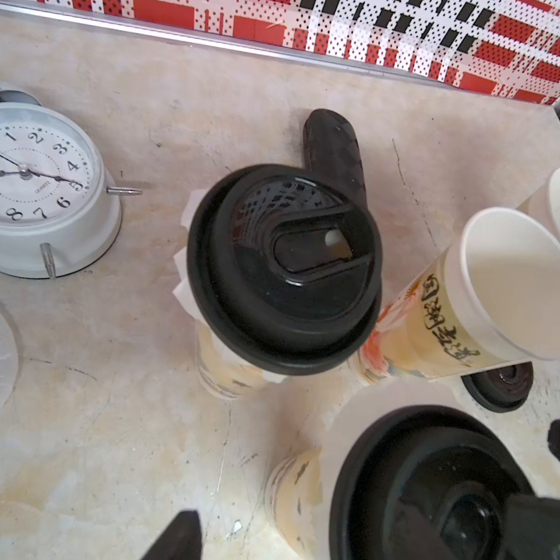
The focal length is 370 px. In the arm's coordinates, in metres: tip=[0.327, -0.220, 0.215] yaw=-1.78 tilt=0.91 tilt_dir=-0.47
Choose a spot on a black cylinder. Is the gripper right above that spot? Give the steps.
Black cylinder: at (331, 147)
Going straight down, the gripper lands at: (207, 500)
Error right in the picture ≈ 0.095 m
Error up in the picture ≈ 0.310 m
Picture right, in the arm's axes = (cos(yaw), sin(yaw)) = (cos(-1.78), sin(-1.78)) = (-0.208, -0.978)
Picture up, in the arm's axes = (-sin(yaw), cos(yaw)) = (0.978, -0.208)
Move = error right * picture right + error up * picture up = 0.095 * (-0.208, -0.978) + 0.310 * (0.978, -0.208) = (0.283, -0.157) m
Target = tip + move = (0.327, -0.220) + (0.283, -0.157) = (0.610, -0.377) m
Length of the move = sqrt(0.283^2 + (-0.157)^2) = 0.324 m
Lined up (within 0.02 m)? 0.324 >= 0.02, so no
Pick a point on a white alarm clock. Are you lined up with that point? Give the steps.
White alarm clock: at (21, 182)
Going straight down, the gripper lands at: (207, 500)
Error right in the picture ≈ -0.153 m
Error up in the picture ≈ 0.196 m
Picture right, in the arm's axes = (cos(yaw), sin(yaw)) = (cos(-1.78), sin(-1.78)) = (-0.208, -0.978)
Picture up, in the arm's axes = (-sin(yaw), cos(yaw)) = (0.978, -0.208)
Move = error right * picture right + error up * picture up = -0.153 * (-0.208, -0.978) + 0.196 * (0.978, -0.208) = (0.224, 0.109) m
Target = tip + move = (0.327, -0.220) + (0.224, 0.109) = (0.551, -0.111) m
Length of the move = sqrt(0.224^2 + 0.109^2) = 0.249 m
Lined up (within 0.02 m)? 0.249 >= 0.02, so no
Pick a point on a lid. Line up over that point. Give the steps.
Lid: at (434, 474)
Going straight down, the gripper lands at: (207, 500)
Error right in the picture ≈ 0.056 m
Error up in the picture ≈ 0.012 m
Picture right, in the arm's axes = (cos(yaw), sin(yaw)) = (cos(-1.78), sin(-1.78)) = (-0.208, -0.978)
Picture up, in the arm's axes = (-sin(yaw), cos(yaw)) = (0.978, -0.208)
Move = error right * picture right + error up * picture up = 0.056 * (-0.208, -0.978) + 0.012 * (0.978, -0.208) = (0.000, -0.057) m
Target = tip + move = (0.327, -0.220) + (0.000, -0.057) = (0.327, -0.277) m
Length of the move = sqrt(0.000^2 + (-0.057)^2) = 0.057 m
Lined up already (within 0.02 m)? 0.057 >= 0.02, so no
